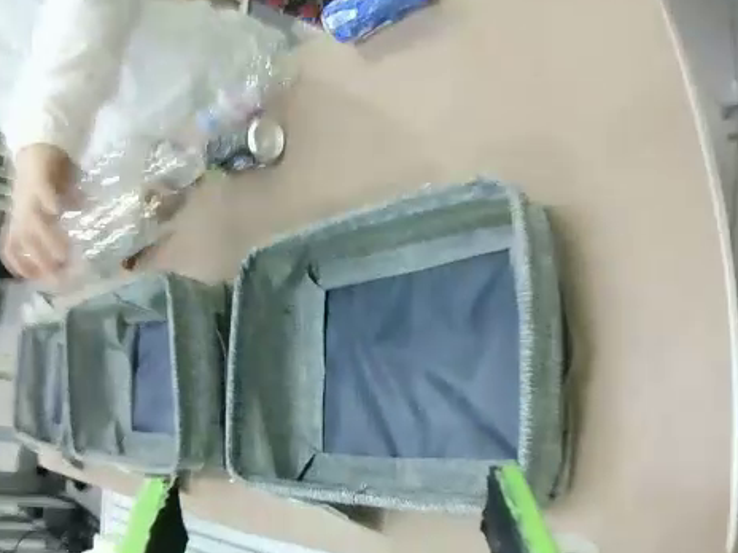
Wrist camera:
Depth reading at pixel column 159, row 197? ~0.807 meters
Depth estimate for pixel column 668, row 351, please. ~0.351 meters
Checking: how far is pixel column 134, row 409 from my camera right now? ~0.758 meters
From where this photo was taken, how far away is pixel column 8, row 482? ~2.104 meters
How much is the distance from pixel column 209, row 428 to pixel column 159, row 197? ~0.395 meters
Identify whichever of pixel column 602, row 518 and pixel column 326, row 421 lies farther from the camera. pixel column 326, row 421
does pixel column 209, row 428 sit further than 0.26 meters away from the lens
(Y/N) Y
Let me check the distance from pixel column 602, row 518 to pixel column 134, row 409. ~0.647 meters
